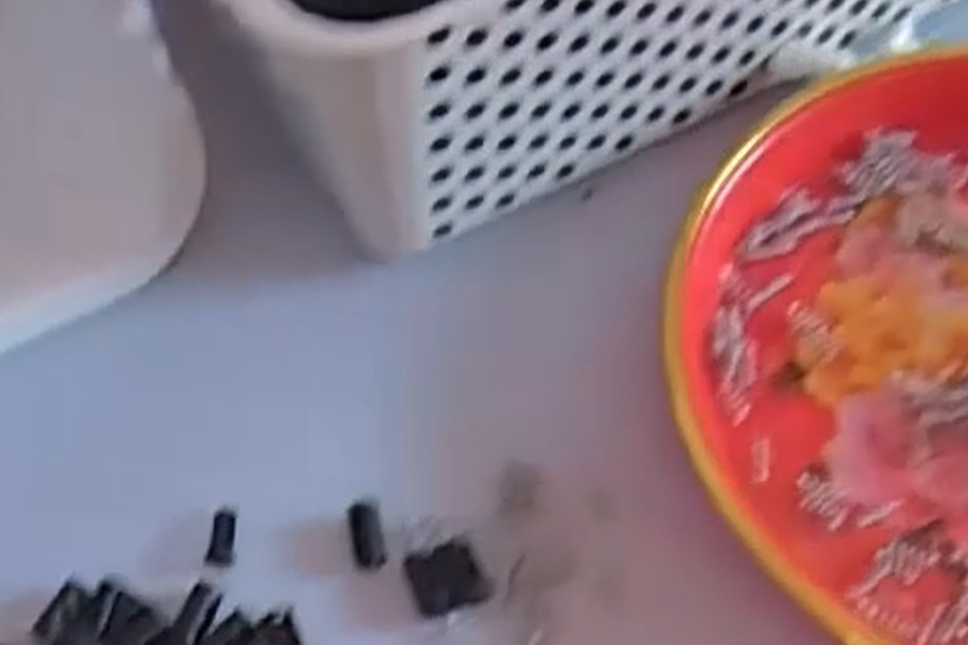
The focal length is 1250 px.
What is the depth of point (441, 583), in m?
0.339
